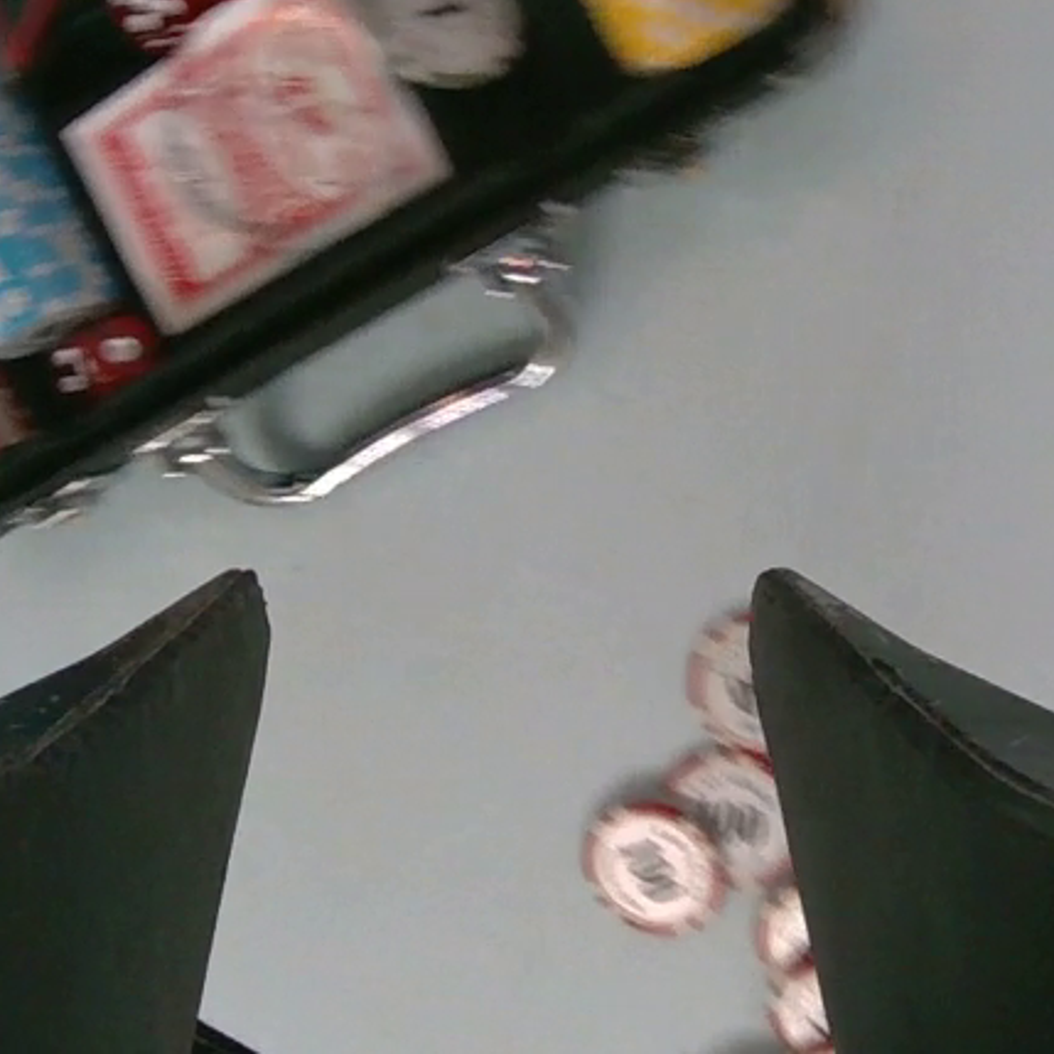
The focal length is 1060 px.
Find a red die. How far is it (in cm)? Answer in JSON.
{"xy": [104, 355], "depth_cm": 28.5}
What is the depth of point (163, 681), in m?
0.106
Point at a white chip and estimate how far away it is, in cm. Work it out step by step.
Location: (654, 863)
Endpoints: (603, 816), (708, 920)
Size in pixels = √((708 − 603)² + (920 − 816)²) = 148 px
Physical size ≈ 4.1 cm
Distance from the camera = focal length × physical size / size in pixels = 1060 × 4.1 / 148 = 29.4 cm
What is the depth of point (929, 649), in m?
0.278
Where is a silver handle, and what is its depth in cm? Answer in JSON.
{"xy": [517, 266], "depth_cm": 26.2}
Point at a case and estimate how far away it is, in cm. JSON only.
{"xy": [617, 84], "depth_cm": 24.5}
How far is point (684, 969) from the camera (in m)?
0.304
